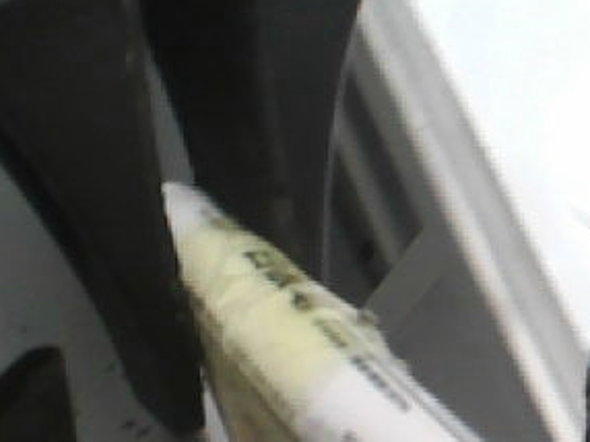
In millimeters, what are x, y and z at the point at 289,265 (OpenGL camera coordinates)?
(-1, -6, -137)

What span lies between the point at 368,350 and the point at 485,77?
0.214 meters

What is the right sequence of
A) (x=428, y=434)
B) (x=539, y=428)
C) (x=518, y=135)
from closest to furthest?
(x=428, y=434), (x=539, y=428), (x=518, y=135)

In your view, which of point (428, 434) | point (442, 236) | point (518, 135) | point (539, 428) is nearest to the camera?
point (428, 434)

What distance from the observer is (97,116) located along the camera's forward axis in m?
0.129

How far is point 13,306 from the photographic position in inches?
48.12

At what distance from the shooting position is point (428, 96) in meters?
0.321

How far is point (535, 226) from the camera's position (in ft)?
0.977

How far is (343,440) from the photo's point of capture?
105 millimetres

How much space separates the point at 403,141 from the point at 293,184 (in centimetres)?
18.8

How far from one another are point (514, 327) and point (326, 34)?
0.538 feet

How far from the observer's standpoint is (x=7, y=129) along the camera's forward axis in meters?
0.125

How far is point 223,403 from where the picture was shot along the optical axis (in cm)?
14.4

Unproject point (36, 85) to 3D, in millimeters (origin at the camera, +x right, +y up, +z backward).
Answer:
(-31, 16, -123)

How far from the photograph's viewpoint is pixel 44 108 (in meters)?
0.124

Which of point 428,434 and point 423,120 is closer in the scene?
point 428,434

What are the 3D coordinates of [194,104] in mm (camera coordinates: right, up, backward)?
(-16, 19, -162)

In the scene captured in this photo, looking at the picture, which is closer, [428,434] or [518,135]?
[428,434]

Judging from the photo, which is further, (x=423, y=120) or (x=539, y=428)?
(x=423, y=120)

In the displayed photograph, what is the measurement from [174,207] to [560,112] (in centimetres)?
18.4

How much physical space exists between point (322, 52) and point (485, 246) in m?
0.165

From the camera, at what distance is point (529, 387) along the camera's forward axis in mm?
282
